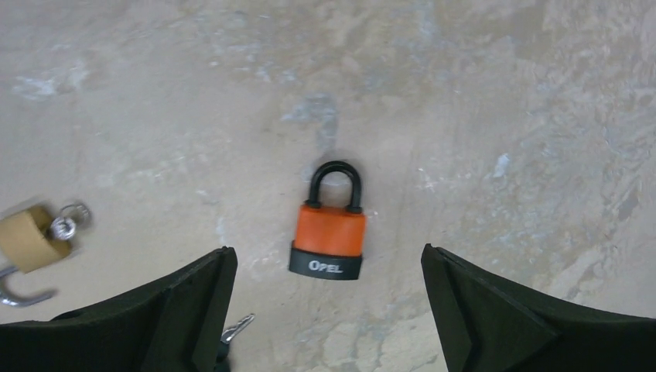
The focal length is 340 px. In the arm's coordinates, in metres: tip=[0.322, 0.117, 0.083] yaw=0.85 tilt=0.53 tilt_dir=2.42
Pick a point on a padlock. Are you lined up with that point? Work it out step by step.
Padlock: pixel (326, 244)
Going straight down, the gripper lands at: (331, 205)
Error right in the picture ≈ -0.004 m
Error up in the picture ≈ -0.022 m
Picture right, in the arm's axes = (cos(yaw), sin(yaw)) = (cos(0.85), sin(0.85)) = (0.660, 0.751)
Picture up, in the arm's axes = (-sin(yaw), cos(yaw)) = (-0.751, 0.660)
Move = error right × picture right + error up × picture up = -0.004 × (0.660, 0.751) + (-0.022) × (-0.751, 0.660) = (0.014, -0.018) m
Target = tip + move = (0.322, 0.117) + (0.014, -0.018) = (0.336, 0.099) m
Length of the move = √(0.014² + (-0.018)²) = 0.023 m
Lined up (within 0.02 m)? 0.023 ≥ 0.02, so no
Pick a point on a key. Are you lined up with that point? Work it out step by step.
Key: pixel (242, 325)
Going straight down, the gripper lands at: (331, 205)
Error right in the picture ≈ -0.067 m
Error up in the picture ≈ -0.097 m
Picture right, in the arm's axes = (cos(yaw), sin(yaw)) = (cos(0.85), sin(0.85)) = (0.660, 0.751)
Picture up, in the arm's axes = (-sin(yaw), cos(yaw)) = (-0.751, 0.660)
Move = error right × picture right + error up × picture up = -0.067 × (0.660, 0.751) + (-0.097) × (-0.751, 0.660) = (0.029, -0.114) m
Target = tip + move = (0.322, 0.117) + (0.029, -0.114) = (0.351, 0.003) m
Length of the move = √(0.029² + (-0.114)²) = 0.118 m
Lined up (within 0.02 m)? 0.118 ≥ 0.02, so no
